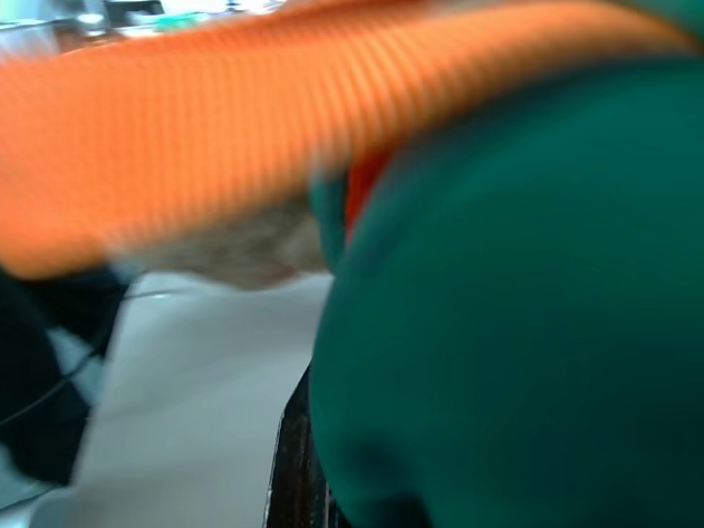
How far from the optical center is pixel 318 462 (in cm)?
6.5

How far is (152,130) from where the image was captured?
0.075 metres

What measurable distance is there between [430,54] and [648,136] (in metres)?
0.033

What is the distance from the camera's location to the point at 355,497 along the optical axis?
0.062 m

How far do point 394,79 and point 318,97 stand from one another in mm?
13

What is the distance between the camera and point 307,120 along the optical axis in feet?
0.237

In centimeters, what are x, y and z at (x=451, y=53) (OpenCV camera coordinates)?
(1.5, -3.2, 6.7)

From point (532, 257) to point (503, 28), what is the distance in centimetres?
3.6

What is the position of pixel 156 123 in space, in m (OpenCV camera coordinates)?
(-0.034, -0.024, 0.075)

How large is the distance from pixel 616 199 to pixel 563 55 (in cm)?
2.3

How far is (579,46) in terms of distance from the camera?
62 millimetres

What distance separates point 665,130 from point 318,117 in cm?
4.8

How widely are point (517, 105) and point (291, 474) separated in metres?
0.062

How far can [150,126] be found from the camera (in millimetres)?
76

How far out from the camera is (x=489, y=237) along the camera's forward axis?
0.058 m

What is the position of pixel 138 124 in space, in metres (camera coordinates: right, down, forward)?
(-0.037, -0.024, 0.076)

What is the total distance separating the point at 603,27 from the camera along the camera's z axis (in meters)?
0.062

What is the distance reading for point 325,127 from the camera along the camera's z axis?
7.2 centimetres
